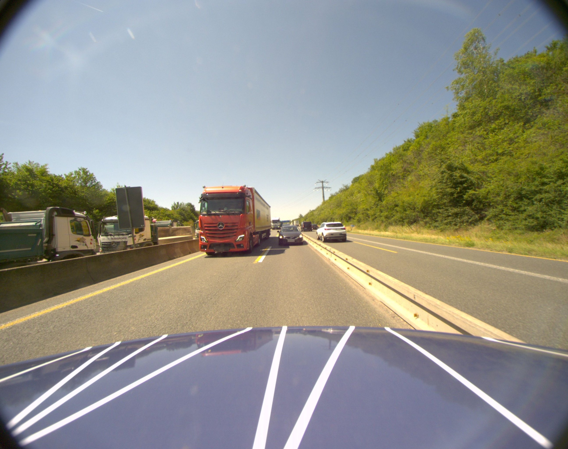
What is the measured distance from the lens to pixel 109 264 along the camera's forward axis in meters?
6.80

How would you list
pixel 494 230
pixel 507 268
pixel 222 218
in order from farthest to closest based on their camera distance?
pixel 494 230
pixel 222 218
pixel 507 268

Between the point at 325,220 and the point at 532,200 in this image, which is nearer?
the point at 532,200

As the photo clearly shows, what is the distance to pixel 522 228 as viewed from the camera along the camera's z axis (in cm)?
1085

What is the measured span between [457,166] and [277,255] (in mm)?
14632

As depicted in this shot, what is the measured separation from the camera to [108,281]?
6.53m

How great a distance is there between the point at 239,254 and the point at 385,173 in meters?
30.3

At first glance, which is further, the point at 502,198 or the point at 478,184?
the point at 478,184

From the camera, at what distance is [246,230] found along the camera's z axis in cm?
1037

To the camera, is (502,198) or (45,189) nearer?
(502,198)

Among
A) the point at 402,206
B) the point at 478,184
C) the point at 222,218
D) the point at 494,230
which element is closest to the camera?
the point at 222,218

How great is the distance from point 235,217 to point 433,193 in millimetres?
17025

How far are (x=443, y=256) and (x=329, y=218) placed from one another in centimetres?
4793

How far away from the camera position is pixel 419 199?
1797 cm

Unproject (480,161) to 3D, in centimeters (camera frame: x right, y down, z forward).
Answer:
(1491, -501, 1527)

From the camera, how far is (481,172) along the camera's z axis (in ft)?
45.5

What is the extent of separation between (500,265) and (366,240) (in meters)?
10.4

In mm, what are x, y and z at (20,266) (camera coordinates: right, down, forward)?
(-10548, 1564, 7957)

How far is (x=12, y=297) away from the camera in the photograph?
14.3ft

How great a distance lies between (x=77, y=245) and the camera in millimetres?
9500

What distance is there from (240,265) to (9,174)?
3846 centimetres

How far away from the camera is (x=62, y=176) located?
3083 cm

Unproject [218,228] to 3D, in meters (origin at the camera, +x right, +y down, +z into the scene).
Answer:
(-3.33, 0.09, 10.03)
